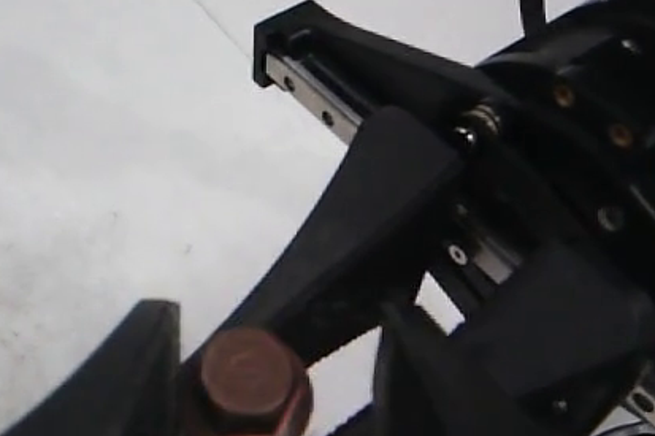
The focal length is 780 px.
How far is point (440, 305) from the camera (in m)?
0.745
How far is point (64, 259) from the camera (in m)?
0.508
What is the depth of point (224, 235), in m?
0.627
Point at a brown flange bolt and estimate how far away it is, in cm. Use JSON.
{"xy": [248, 406], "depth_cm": 11.1}
